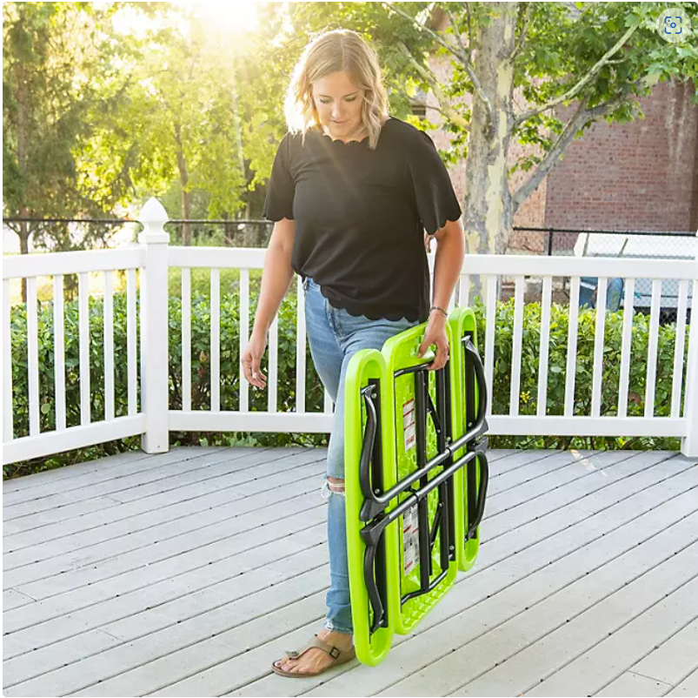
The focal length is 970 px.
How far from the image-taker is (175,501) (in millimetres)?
4109

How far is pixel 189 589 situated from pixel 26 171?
42.5ft

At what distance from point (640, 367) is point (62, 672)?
3.67m

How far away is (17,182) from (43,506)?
11.8m

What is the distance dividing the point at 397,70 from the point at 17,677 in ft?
24.2

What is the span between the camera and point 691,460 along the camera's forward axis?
492 centimetres

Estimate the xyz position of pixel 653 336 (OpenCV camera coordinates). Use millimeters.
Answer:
(1530, -63, 4895)

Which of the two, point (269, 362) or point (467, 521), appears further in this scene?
point (269, 362)

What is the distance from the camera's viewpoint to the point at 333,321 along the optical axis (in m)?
2.66

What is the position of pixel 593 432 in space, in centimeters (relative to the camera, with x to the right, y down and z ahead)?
(125, 42, 496)

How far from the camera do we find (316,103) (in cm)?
257

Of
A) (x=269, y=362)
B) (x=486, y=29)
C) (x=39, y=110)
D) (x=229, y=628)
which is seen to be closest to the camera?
(x=229, y=628)

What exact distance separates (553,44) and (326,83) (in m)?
7.30

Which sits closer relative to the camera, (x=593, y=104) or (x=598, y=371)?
(x=598, y=371)

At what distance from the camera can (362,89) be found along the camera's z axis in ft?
8.36

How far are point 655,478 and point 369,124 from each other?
108 inches

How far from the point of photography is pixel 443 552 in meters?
2.93

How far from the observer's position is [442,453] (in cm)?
281

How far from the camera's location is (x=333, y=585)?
2.69 m

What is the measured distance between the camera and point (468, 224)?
379 inches

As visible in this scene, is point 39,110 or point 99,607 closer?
point 99,607

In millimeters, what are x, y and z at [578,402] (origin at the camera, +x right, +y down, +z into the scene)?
(1268, 295, 5379)

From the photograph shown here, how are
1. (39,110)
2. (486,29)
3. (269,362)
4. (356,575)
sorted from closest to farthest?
(356,575) → (269,362) → (486,29) → (39,110)
